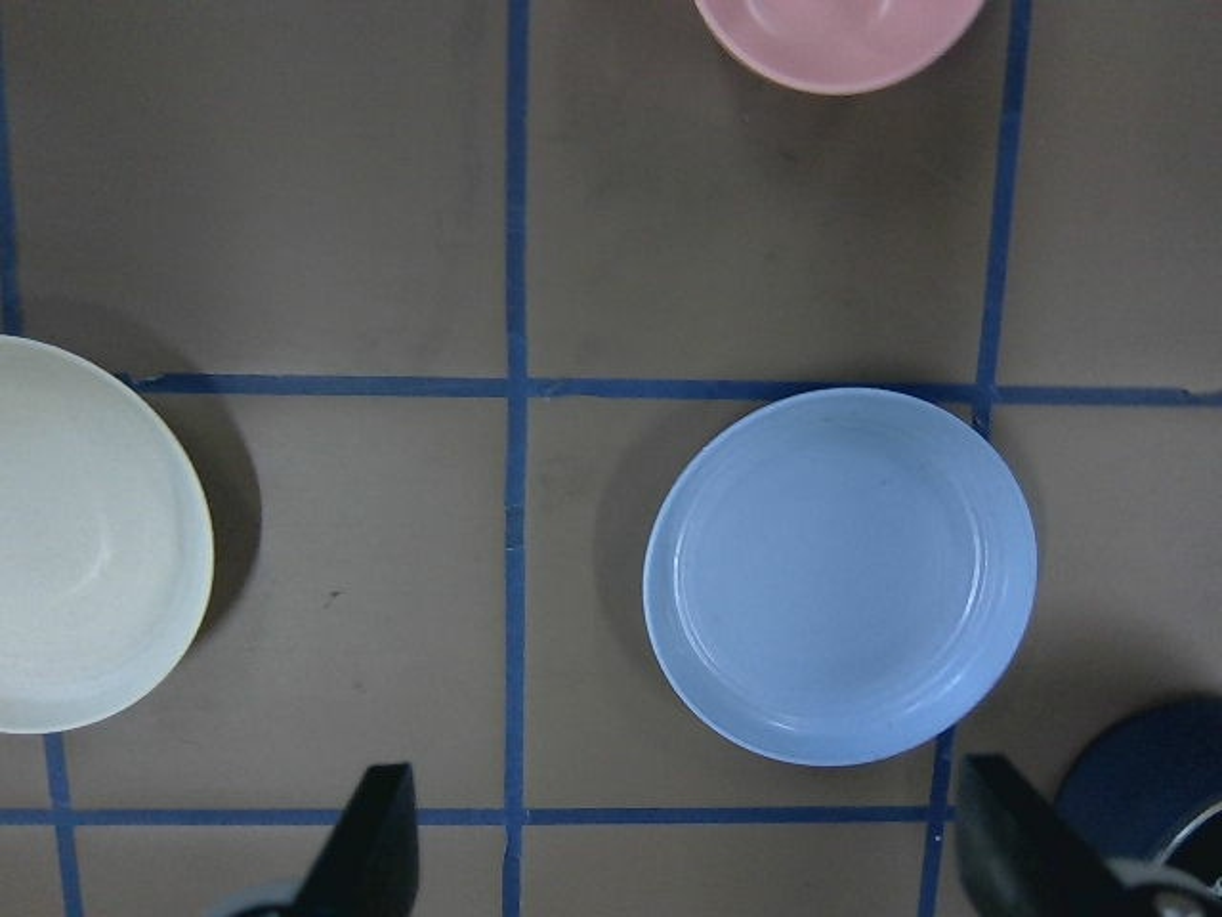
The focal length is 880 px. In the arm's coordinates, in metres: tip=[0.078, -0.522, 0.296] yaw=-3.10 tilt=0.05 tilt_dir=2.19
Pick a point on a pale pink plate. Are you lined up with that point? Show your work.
Pale pink plate: at (812, 46)
Spot straight below the gripper: (624, 493)
Offset right in the image ≈ 0.089 m
Offset up in the image ≈ 0.212 m
Image right, in the arm's axes = (cos(yaw), sin(yaw)) = (cos(-3.10), sin(-3.10)) = (-0.999, -0.042)
Image up, in the arm's axes = (-sin(yaw), cos(yaw)) = (0.042, -0.999)
Move = offset right × image right + offset up × image up = 0.089 × (-0.999, -0.042) + 0.212 × (0.042, -0.999) = (-0.080, -0.216) m
Target = tip + move = (0.078, -0.522) + (-0.080, -0.216) = (-0.002, -0.738) m
Length of the move = √((-0.080)² + (-0.216)²) = 0.230 m
Lined up (within 0.02 m)? 0.230 ≥ 0.02, so no
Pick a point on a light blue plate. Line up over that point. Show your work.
Light blue plate: at (842, 554)
Spot straight below the gripper: (624, 493)
Offset right in the image ≈ 0.115 m
Offset up in the image ≈ -0.035 m
Image right, in the arm's axes = (cos(yaw), sin(yaw)) = (cos(-3.10), sin(-3.10)) = (-0.999, -0.042)
Image up, in the arm's axes = (-sin(yaw), cos(yaw)) = (0.042, -0.999)
Move = offset right × image right + offset up × image up = 0.115 × (-0.999, -0.042) + (-0.035) × (0.042, -0.999) = (-0.116, 0.030) m
Target = tip + move = (0.078, -0.522) + (-0.116, 0.030) = (-0.038, -0.492) m
Length of the move = √((-0.116)² + 0.030²) = 0.120 m
Lined up to begin with (within 0.02 m)? 0.120 ≥ 0.02, so no
